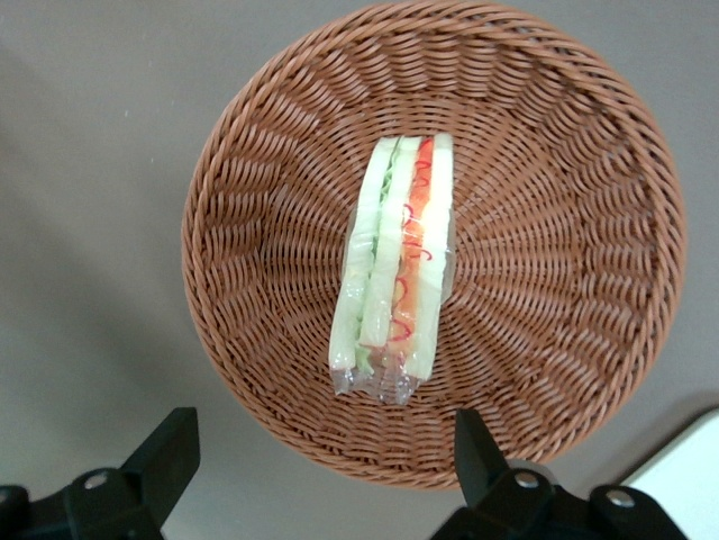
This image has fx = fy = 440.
> How far do the fingertips need to slide left or right to match up with the sandwich (centimeters)? Round it.
Probably 3 centimetres right.
> I'm aiming for the cream tray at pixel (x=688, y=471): left or right from here?
It's right for the cream tray.
> The round reddish-brown basket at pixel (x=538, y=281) — how much sideways and how much up or down to line up (centimeters)? Round it.
Just 13 centimetres right and 3 centimetres up.
> How much more forward travel do the fingers need to be level with the sandwich (centimeters)? Round it.
Approximately 5 centimetres.
